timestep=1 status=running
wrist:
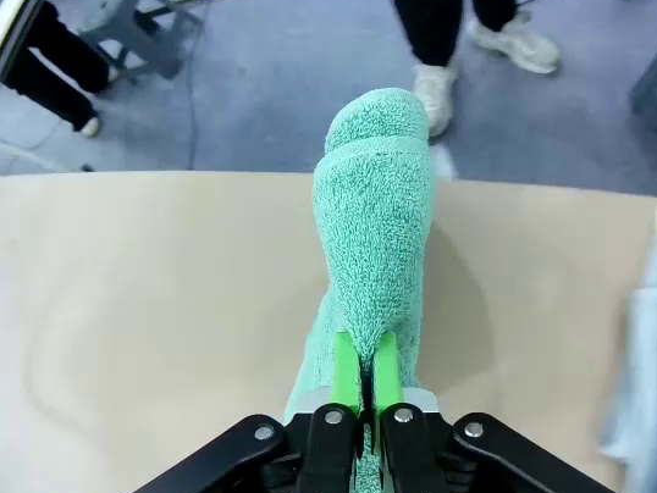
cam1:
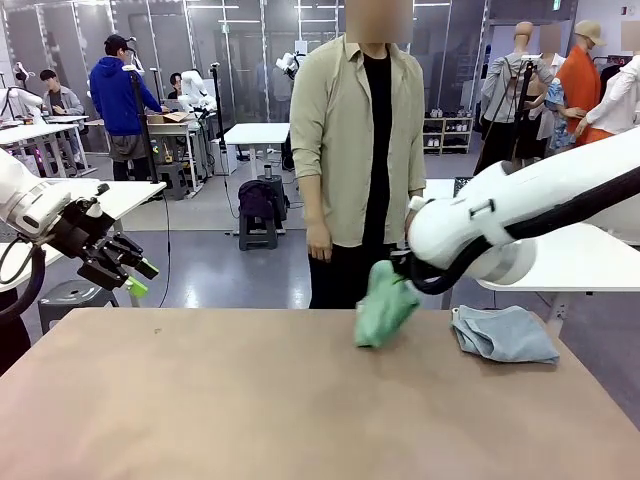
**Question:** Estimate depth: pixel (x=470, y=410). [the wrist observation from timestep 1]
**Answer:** Approximately 11 in

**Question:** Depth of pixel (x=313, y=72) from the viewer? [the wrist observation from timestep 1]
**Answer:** Approximately 57 in

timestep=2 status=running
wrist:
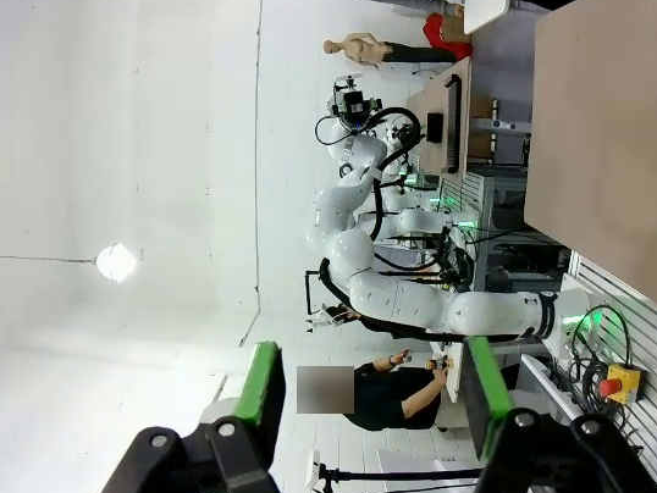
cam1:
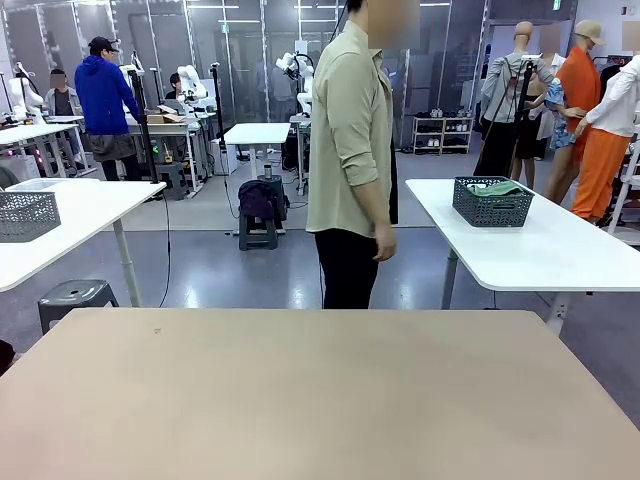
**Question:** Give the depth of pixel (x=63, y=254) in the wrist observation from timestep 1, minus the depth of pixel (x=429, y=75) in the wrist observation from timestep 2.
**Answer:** -146 in

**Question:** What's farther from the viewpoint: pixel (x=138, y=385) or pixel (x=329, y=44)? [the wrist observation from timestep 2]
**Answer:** Pixel (x=329, y=44)

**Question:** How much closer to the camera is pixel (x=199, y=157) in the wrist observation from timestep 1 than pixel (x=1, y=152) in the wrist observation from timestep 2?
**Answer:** 81 in

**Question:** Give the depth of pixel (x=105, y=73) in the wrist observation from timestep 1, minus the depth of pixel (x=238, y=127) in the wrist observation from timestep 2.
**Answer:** -94 in

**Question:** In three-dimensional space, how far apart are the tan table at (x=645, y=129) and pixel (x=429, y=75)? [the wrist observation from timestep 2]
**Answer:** Approximately 153 in

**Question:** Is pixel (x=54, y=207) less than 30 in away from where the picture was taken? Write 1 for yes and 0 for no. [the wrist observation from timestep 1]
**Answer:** 1

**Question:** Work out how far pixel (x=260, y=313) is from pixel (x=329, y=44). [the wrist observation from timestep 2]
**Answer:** Approximately 108 in

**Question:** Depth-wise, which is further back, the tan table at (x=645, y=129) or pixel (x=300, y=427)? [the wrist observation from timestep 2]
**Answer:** Pixel (x=300, y=427)

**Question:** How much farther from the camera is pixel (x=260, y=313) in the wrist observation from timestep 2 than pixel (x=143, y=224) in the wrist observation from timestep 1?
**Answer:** 160 in

